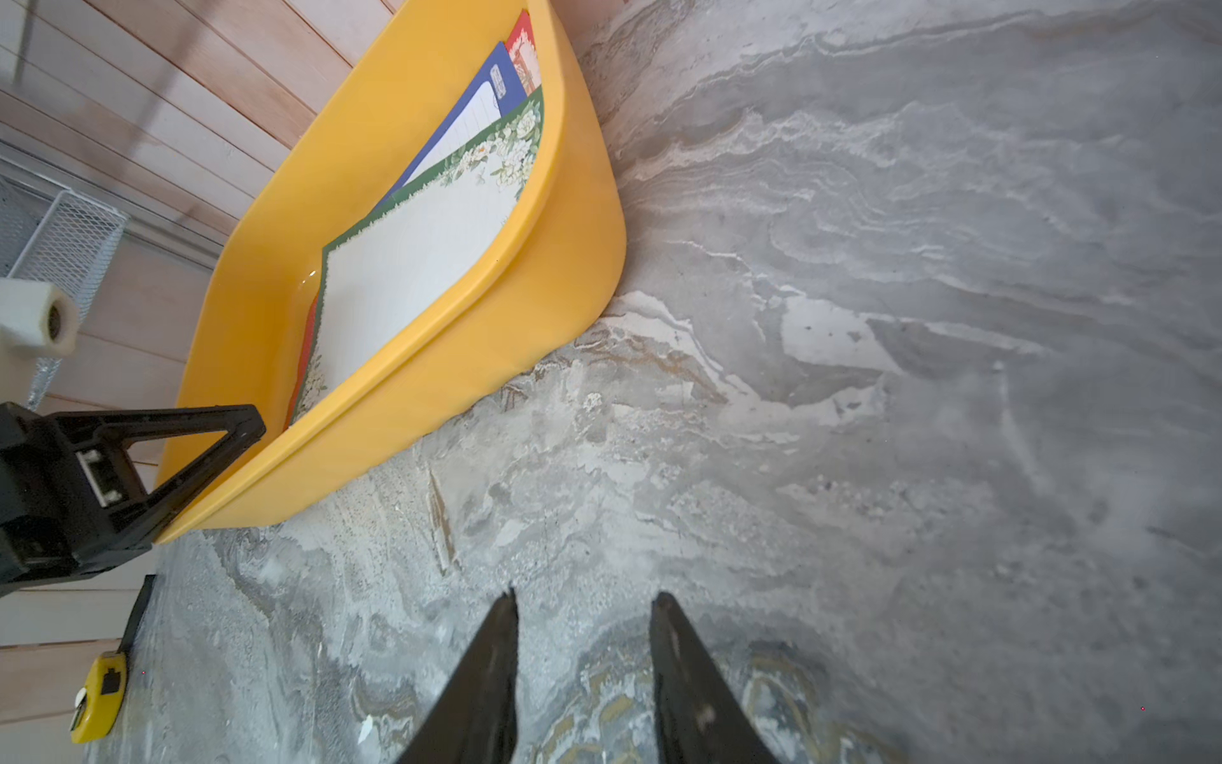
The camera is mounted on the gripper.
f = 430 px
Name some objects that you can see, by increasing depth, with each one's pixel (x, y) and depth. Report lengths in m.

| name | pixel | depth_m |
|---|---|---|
| red book | [520, 44] | 0.257 |
| blue book | [496, 89] | 0.271 |
| yellow tape measure | [99, 701] | 0.389 |

